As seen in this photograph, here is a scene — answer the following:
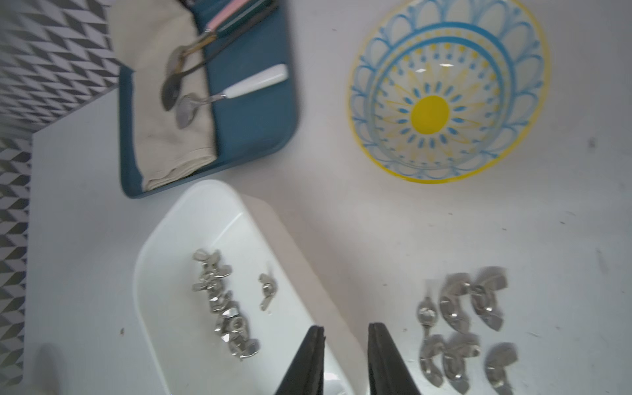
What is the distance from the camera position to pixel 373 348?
0.08 m

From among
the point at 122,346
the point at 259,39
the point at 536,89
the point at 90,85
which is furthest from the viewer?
the point at 90,85

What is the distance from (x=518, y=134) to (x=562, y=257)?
0.284ft

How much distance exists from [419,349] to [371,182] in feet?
0.44

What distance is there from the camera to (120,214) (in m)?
0.34

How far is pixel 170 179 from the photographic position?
11.42 inches

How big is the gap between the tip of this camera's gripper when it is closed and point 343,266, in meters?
0.11

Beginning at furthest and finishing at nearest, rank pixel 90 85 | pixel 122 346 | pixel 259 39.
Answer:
pixel 90 85, pixel 122 346, pixel 259 39

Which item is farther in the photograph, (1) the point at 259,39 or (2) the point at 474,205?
(1) the point at 259,39

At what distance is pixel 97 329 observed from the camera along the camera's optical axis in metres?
0.34

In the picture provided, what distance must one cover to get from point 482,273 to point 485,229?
3.1 cm

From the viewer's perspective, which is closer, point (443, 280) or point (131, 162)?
point (443, 280)

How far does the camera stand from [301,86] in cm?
23.7

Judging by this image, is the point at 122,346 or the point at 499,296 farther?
the point at 122,346

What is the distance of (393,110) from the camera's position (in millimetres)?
191

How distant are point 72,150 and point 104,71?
0.479ft

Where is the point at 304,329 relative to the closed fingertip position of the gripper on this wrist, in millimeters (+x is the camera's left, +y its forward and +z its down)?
(24, 122, 65)

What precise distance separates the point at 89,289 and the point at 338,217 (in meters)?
0.43

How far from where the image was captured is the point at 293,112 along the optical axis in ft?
0.75

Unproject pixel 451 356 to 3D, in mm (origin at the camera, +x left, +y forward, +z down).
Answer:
(-99, 172, 111)

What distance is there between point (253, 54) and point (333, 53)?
0.10 meters

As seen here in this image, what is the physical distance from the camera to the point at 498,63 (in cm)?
15.9

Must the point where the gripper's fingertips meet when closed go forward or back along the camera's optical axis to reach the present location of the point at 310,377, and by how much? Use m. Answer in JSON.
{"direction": "back", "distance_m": 0.031}

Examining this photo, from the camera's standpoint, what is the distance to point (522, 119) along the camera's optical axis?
0.15 metres

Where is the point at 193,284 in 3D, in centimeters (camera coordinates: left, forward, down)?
(15.5, 26.3, 9.1)

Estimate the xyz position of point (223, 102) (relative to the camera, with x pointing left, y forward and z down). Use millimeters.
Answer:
(124, 271, -116)

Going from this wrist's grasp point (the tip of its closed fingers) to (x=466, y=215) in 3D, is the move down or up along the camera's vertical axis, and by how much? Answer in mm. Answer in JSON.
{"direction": "up", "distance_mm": 42}
